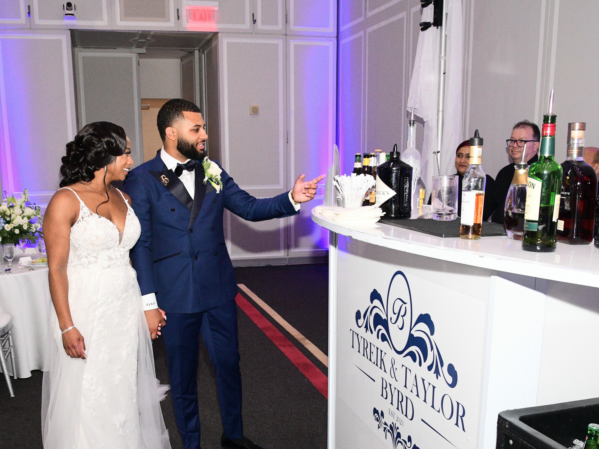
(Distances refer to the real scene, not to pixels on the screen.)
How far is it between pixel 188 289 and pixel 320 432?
4.10 feet

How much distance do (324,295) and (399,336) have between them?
4079 millimetres

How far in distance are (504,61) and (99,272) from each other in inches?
136

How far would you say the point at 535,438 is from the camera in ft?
3.70

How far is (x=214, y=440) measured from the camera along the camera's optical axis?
2.88 meters

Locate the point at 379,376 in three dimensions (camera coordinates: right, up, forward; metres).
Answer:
(0.30, -0.57, 1.90)

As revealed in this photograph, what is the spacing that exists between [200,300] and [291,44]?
209 inches

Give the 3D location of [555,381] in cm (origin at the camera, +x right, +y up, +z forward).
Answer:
(71, -44, 140)

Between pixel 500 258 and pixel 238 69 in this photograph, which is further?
pixel 238 69

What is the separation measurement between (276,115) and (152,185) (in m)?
4.84

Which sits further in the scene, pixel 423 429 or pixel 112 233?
pixel 112 233

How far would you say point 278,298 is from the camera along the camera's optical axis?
18.7 feet

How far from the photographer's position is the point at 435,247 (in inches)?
53.9

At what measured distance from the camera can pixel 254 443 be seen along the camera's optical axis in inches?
108

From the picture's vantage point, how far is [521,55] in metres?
3.85

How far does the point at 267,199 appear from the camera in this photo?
2.72 meters

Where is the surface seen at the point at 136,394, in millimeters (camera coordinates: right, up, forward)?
(-760, -794, 2361)

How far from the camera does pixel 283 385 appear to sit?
3.57 metres

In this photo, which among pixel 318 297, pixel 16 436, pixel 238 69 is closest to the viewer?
pixel 16 436

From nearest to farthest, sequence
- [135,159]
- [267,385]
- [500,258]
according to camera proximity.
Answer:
1. [500,258]
2. [267,385]
3. [135,159]

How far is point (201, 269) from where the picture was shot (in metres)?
2.48

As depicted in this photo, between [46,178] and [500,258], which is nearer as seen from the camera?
[500,258]

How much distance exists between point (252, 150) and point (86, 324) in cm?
509
